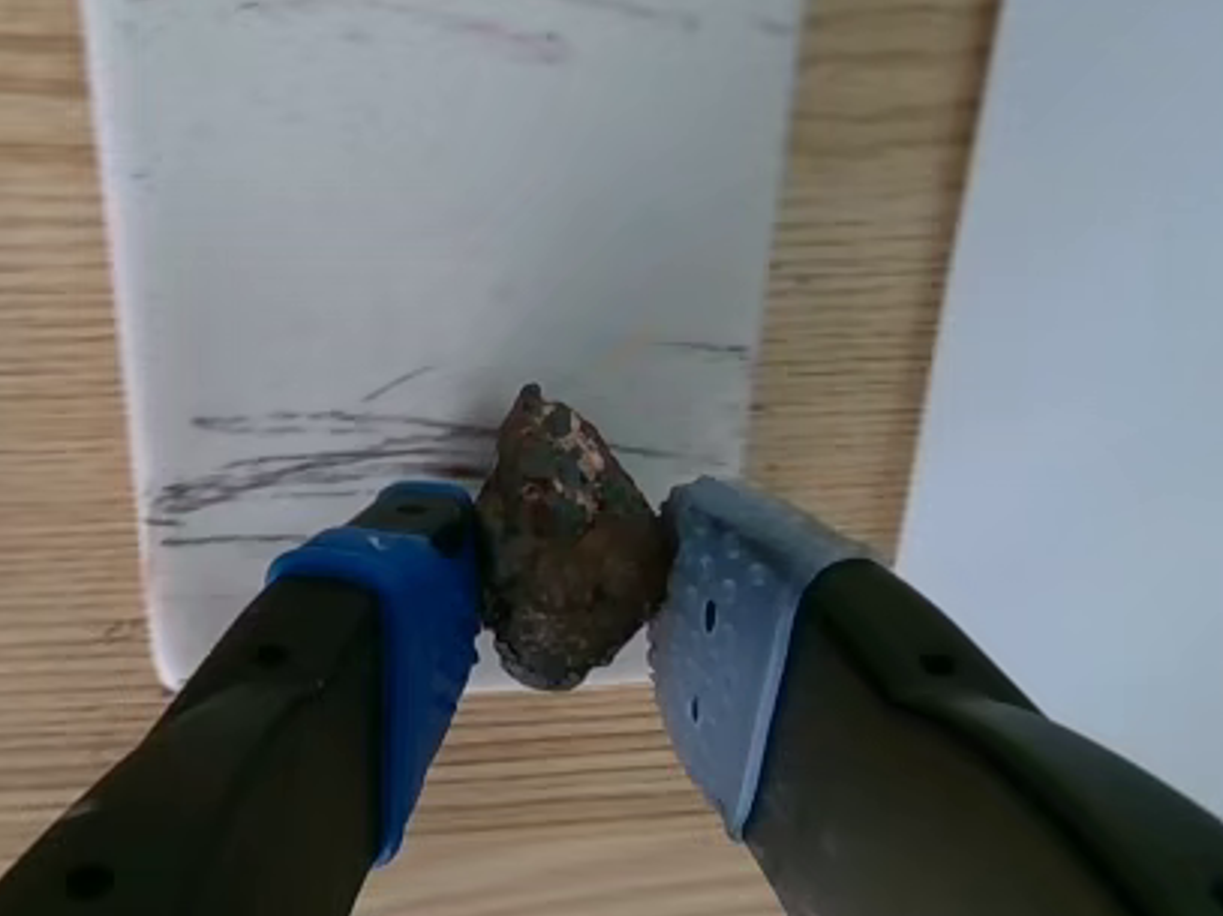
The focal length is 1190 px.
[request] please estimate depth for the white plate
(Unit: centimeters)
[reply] 9.8 centimeters.
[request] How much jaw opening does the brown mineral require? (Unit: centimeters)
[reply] 2.0 centimeters.
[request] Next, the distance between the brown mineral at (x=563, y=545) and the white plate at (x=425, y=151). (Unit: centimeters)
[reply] 4.5 centimeters.
